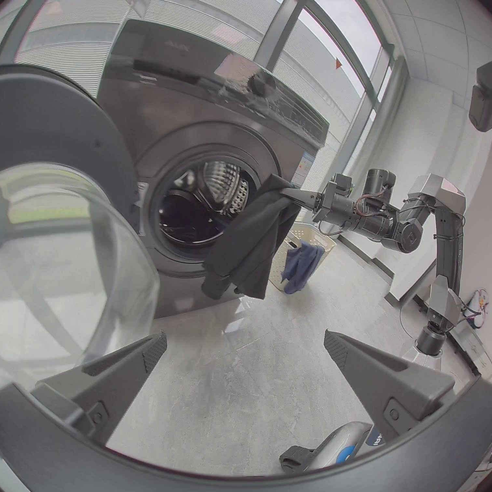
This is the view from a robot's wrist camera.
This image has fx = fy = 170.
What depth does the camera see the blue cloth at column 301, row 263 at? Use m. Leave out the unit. 0.821
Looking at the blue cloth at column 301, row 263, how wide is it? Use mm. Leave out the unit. 165
